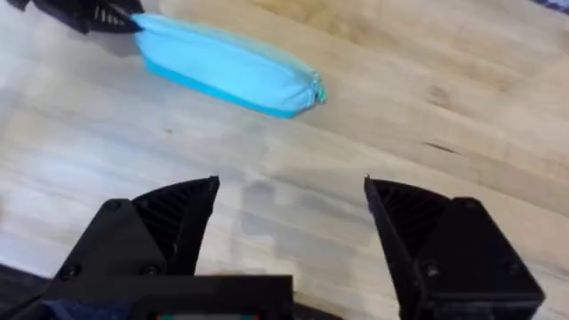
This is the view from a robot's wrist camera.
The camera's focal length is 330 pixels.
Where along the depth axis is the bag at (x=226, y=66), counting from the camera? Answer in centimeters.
38.4 cm
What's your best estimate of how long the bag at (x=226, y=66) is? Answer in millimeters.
253 mm
